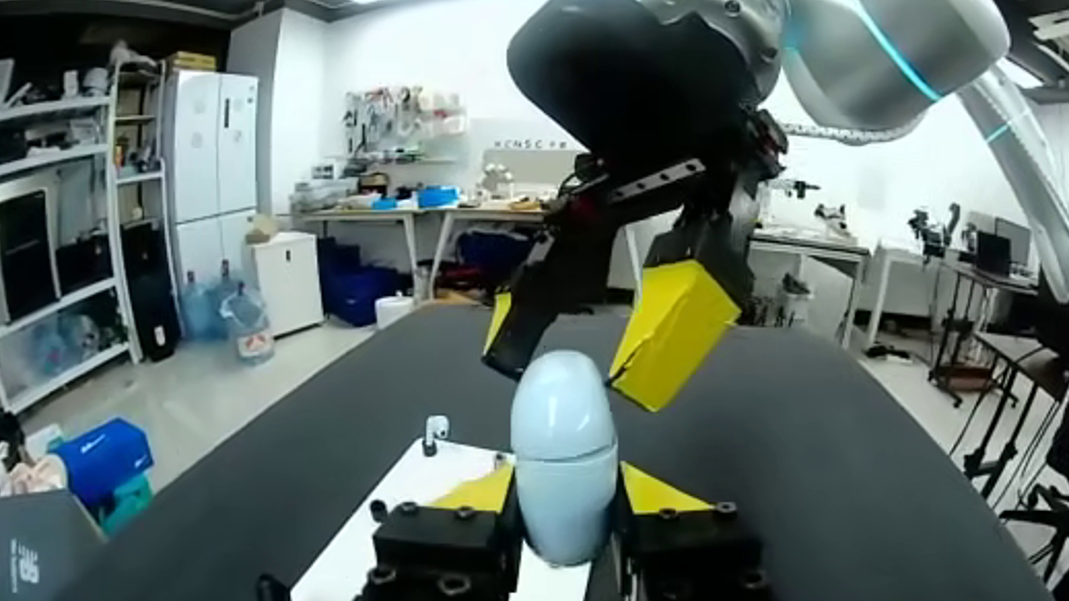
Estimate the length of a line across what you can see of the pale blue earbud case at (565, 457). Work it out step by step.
Actual size ≈ 2.2 cm
Edge pixels: (514, 461), (617, 454)
Size in pixels = √((617 − 514)² + (461 − 454)²) = 103 px
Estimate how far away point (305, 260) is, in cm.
238.0
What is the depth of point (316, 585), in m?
0.178
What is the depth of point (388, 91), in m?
3.012
